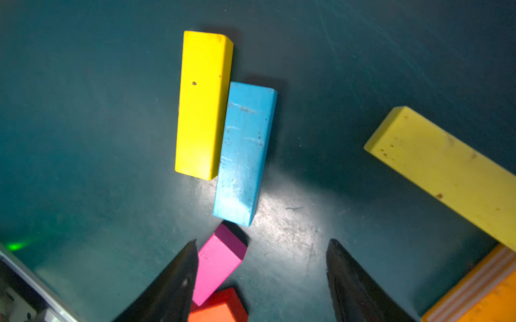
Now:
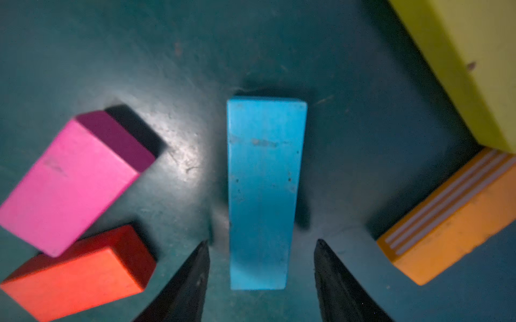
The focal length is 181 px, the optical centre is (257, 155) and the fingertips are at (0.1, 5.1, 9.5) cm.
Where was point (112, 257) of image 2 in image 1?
[226, 309]
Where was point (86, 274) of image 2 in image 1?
[214, 318]
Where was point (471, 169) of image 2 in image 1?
[493, 261]
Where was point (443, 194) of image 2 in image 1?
[471, 281]
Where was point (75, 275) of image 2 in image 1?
[208, 318]
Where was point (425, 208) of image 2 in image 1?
[457, 293]
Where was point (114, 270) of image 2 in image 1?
[227, 317]
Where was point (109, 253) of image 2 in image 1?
[225, 306]
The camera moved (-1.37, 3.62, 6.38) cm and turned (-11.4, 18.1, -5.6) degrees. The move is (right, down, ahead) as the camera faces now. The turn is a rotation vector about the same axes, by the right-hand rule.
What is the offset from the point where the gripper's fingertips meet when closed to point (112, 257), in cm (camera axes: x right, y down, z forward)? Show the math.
Same point in image 1: (226, 309)
Lens distortion: small
Corrected for the turn = (226, 309) rotated by (11.4, -18.1, 5.6) degrees = (157, 262)
Parallax in x = 157 − 112 = 45 px
Pixels from centre = 157 − 257 = -100 px
Depth = (focal length × move right − pixels from centre × move ahead) ÷ parallax = (181 × (-1.37) − (-100) × 6.38) ÷ 45 = (-247.97 − (-638)) ÷ 45 = 390.03 ÷ 45 = 8.7 cm
Right of the camera ≈ -7.0 cm
Down from the camera ≈ 4.6 cm
From the fingertips = (right, down, depth) − fingertips = (-7.0, 4.6, 8.7) − (0.1, 5.1, 9.5) = (-7.1, -0.5, -0.8) cm
Between the fingers? no
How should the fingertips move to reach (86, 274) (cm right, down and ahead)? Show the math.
Same point in image 1: (214, 318)
Lens distortion: small
Corrected for the turn = (214, 318) rotated by (11.4, -18.1, 5.6) degrees = (144, 271)
Parallax in x = 144 − 86 = 58 px
Pixels from centre = 144 − 257 = -113 px
Depth = (focal length × move right − pixels from centre × move ahead) ÷ parallax = (181 × (-1.37) − (-113) × 6.38) ÷ 58 = (-247.97 − (-720.94)) ÷ 58 = 472.97 ÷ 58 = 8.2 cm
Right of the camera ≈ -7.7 cm
Down from the camera ≈ 5.0 cm
From the fingertips = (right, down, depth) − fingertips = (-7.7, 5.0, 8.2) − (0.1, 5.1, 9.5) = (-7.8, -0.1, -1.3) cm
Between the fingers? no
